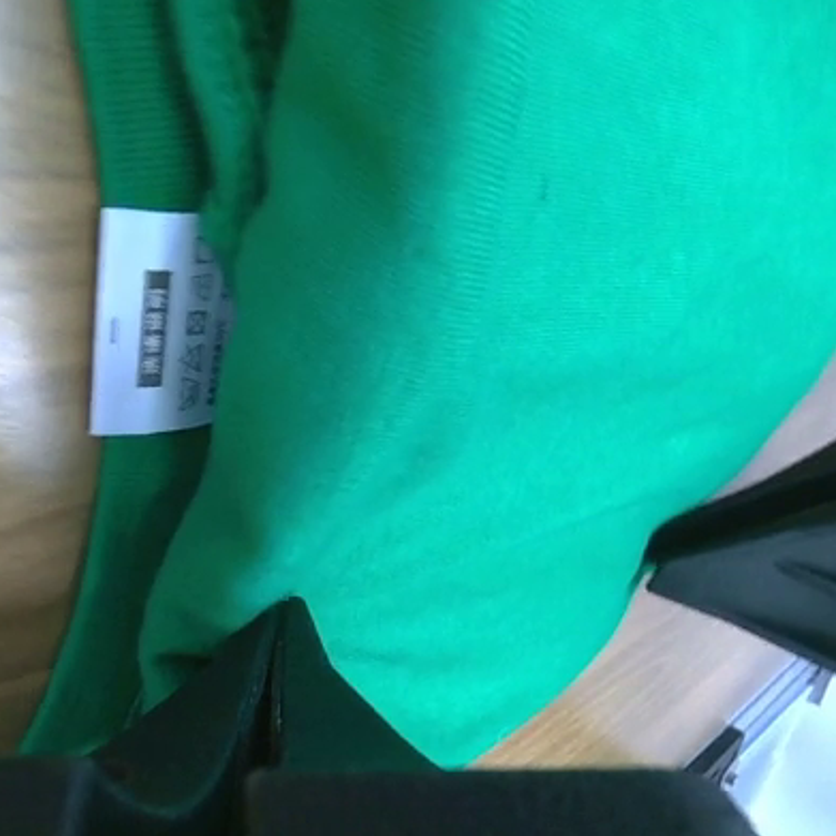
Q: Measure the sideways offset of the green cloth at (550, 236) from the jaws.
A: right by 1.7 inches
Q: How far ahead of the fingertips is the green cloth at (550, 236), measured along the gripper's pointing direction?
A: 1.2 inches
